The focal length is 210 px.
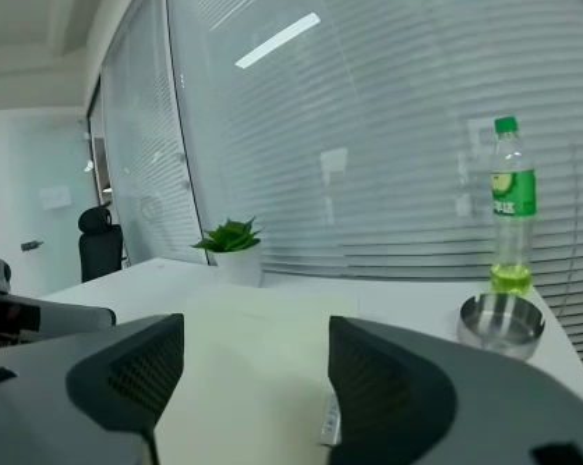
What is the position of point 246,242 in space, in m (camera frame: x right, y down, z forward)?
(-0.086, 0.021, 0.393)

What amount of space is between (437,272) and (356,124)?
29.8 cm

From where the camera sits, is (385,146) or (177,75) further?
(177,75)

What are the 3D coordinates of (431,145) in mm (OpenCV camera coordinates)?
(231, -135, 300)

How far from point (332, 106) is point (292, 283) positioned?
36.2 cm

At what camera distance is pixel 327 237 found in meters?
0.440

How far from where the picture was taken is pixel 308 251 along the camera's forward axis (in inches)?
18.57

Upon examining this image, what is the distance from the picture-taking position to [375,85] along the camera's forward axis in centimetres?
31.0

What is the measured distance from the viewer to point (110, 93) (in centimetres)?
85.9

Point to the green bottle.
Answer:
[511, 199]

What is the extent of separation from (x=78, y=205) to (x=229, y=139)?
1907 mm

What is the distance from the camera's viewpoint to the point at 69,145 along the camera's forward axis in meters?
1.183

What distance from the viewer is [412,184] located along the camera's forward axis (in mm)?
334

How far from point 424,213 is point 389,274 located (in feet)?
0.426

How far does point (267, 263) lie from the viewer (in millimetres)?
539

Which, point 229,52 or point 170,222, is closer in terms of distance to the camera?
point 229,52

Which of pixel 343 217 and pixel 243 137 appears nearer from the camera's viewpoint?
pixel 343 217

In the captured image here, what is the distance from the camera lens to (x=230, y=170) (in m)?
0.526
